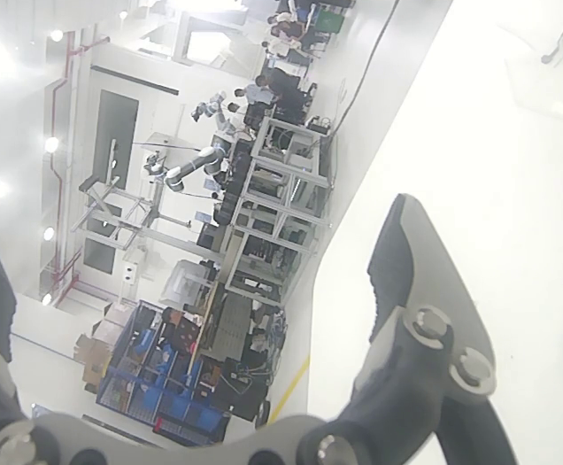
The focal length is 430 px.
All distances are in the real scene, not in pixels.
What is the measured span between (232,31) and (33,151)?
310.2cm

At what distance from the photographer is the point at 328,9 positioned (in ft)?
17.205

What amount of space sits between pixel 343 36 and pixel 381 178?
574.9 centimetres

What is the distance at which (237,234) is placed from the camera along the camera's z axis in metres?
4.218

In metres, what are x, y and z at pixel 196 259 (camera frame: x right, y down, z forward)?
(-1.060, 0.341, 5.333)

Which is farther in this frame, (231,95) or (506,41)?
(231,95)

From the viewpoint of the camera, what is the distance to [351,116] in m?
4.371

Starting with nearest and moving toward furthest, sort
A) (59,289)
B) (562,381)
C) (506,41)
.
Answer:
(562,381)
(506,41)
(59,289)

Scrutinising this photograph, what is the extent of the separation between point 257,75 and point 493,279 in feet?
18.162

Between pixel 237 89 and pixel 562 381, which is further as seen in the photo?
pixel 237 89

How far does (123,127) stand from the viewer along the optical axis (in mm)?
5845

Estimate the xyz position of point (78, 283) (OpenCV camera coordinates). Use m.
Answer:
(-3.200, 0.865, 6.403)

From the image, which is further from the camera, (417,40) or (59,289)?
(59,289)

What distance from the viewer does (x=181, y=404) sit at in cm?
531.1

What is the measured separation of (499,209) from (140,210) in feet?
18.806

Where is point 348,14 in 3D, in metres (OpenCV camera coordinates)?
(0.927, -2.919, 5.675)

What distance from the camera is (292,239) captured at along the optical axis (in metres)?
4.445

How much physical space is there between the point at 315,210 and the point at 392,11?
6.412ft

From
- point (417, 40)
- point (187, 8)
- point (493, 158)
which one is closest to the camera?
point (493, 158)

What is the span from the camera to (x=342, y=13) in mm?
5386

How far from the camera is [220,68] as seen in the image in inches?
219.95

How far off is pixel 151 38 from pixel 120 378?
4.769m

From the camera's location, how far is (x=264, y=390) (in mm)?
4218
